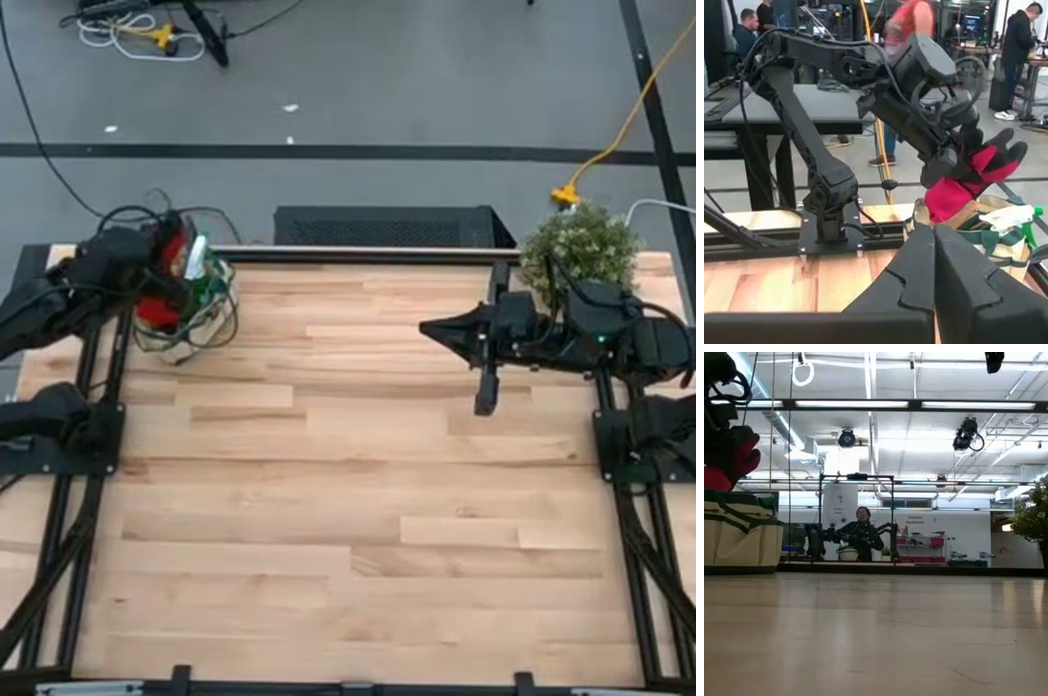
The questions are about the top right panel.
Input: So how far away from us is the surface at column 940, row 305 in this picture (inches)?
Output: 3 in
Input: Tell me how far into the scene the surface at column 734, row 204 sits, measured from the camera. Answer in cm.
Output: 265 cm
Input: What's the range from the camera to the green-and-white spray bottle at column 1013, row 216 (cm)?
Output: 52 cm
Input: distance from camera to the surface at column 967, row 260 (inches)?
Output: 3 in
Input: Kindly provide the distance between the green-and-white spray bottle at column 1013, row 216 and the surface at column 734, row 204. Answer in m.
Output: 2.48 m
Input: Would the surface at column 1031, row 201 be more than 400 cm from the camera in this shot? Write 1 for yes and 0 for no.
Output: 0
